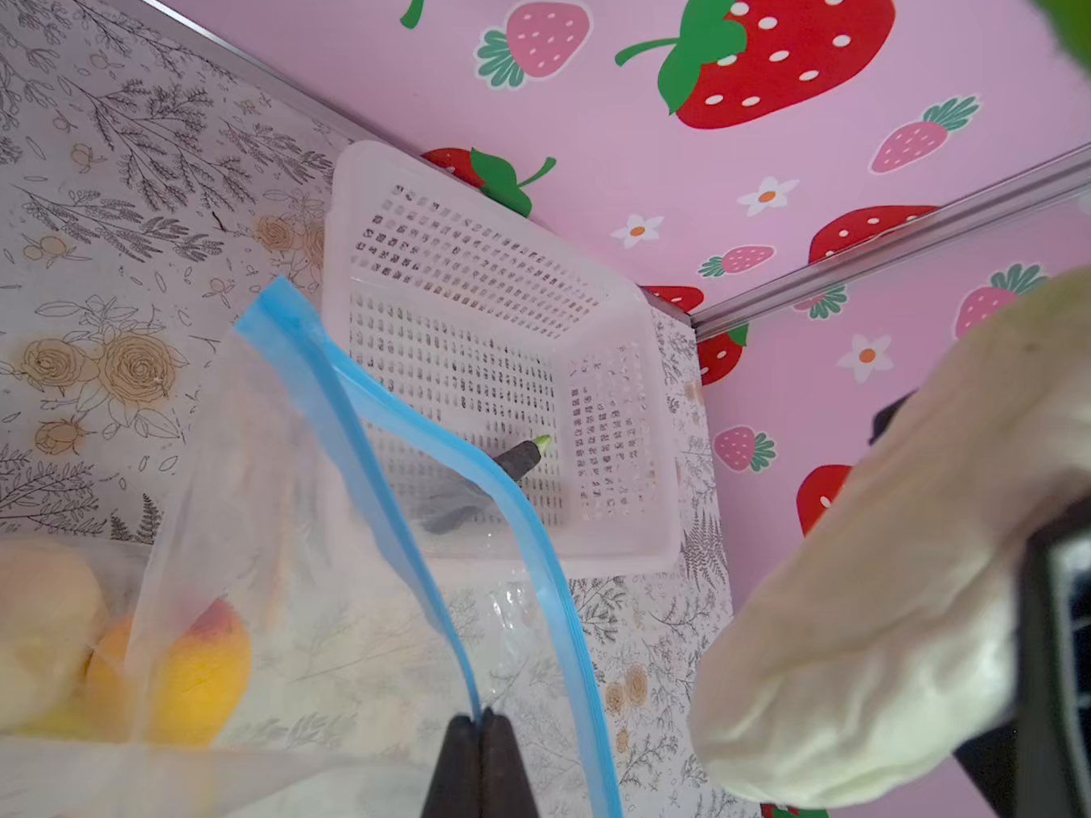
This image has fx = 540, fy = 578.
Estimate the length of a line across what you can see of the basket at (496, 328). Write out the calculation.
Physical span ≈ 39.4 cm
Opposite edges: (336, 165), (677, 506)
Span in pixels = √((677 − 336)² + (506 − 165)²) = 482 px
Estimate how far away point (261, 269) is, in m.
0.400
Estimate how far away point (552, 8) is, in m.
0.429
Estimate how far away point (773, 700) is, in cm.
12.0
